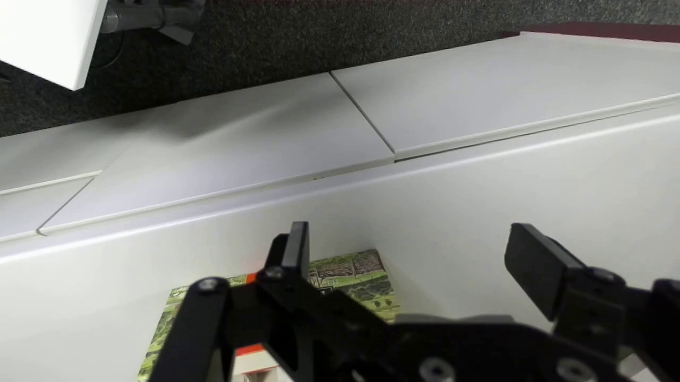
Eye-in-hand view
Operator: Estimate the camera's range to pixel <218, 301>. Roughly is fine.
Robot: 10 centimeters
Operator: How far off is the box located at <356, 278> from pixel <55, 53>? Roughly is fine.
Robot: 44 centimeters
Operator: what is the distance from camera to pixel <159, 33> minus the distance to the box located at <356, 278>
Roughly is fine.
Robot: 71 centimeters
Operator: I need to know if pixel <541, 87> is closer than 27 centimeters to the camera.
Robot: No
